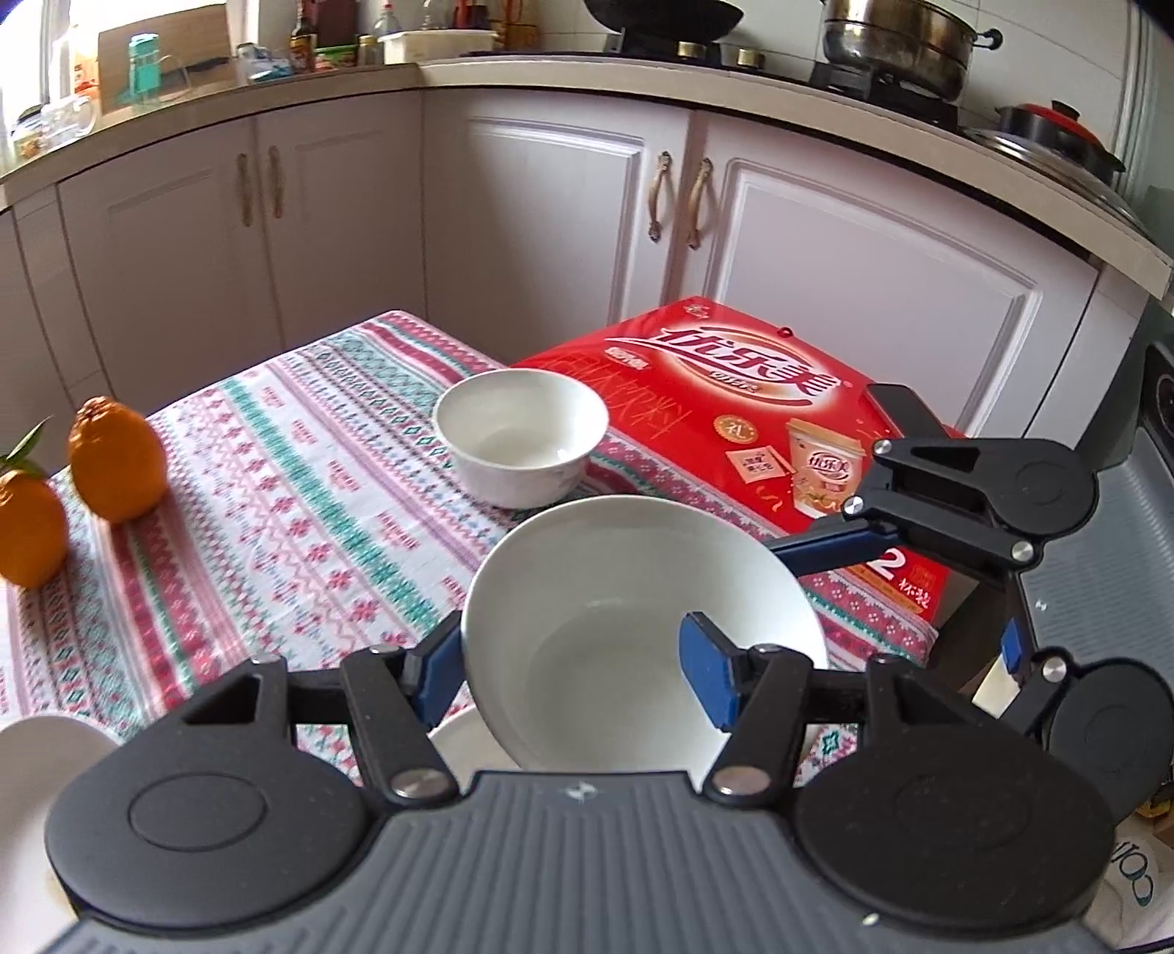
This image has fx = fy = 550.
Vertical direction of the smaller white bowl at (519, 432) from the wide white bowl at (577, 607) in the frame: up
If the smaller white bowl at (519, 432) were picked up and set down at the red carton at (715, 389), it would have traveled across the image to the right.
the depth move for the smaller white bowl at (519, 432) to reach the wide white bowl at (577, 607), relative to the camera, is closer
